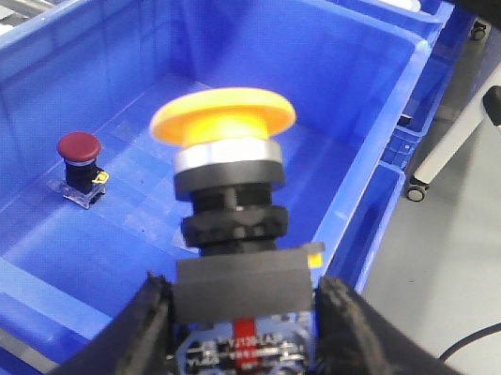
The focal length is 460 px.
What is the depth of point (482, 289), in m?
1.244
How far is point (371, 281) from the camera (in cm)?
125.2
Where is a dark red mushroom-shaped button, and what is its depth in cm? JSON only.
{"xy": [78, 145], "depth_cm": 43.5}
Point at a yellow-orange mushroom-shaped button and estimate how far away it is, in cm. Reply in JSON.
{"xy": [226, 112], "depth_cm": 10.6}
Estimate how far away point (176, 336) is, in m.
0.108
